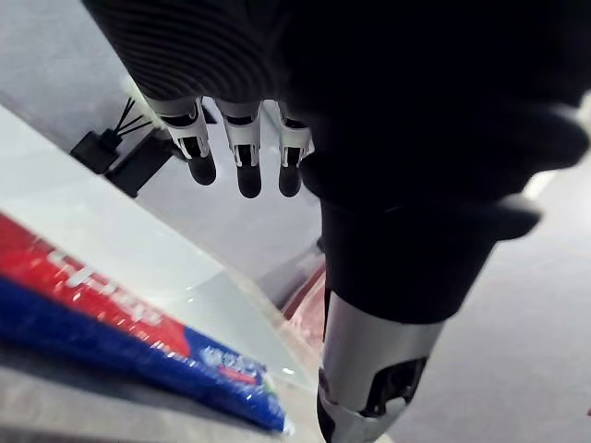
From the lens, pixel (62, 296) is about 9 centimetres away.
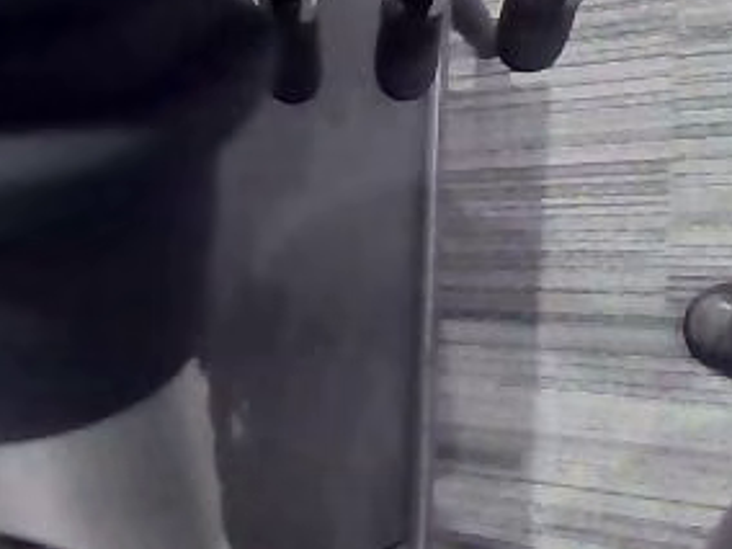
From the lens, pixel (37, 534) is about 6 centimetres away.
